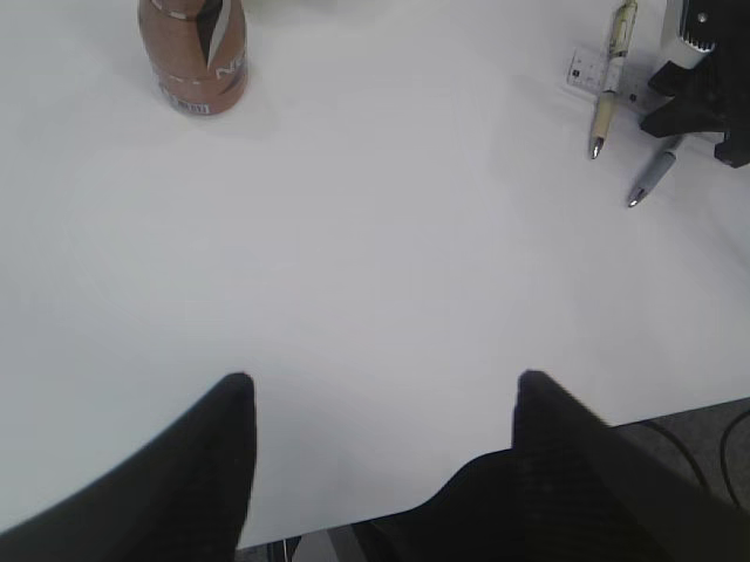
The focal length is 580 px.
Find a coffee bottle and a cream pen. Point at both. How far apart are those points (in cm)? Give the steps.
Coffee bottle: pixel (193, 53), depth ≈ 31.0 cm
Cream pen: pixel (609, 88), depth ≈ 46.2 cm
Difference across the image ≈ 28.4 cm
Depth difference = 46.2 - 31.0 = 15.2 cm
Straight-line distance = sqrt(difference across the image^2 + depth difference^2) = sqrt(28.4^2 + 15.2^2) = 32.2 cm
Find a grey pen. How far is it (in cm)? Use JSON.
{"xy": [650, 178], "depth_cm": 45.8}
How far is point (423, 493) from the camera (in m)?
0.386
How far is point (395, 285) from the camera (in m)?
0.403
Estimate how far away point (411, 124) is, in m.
0.425
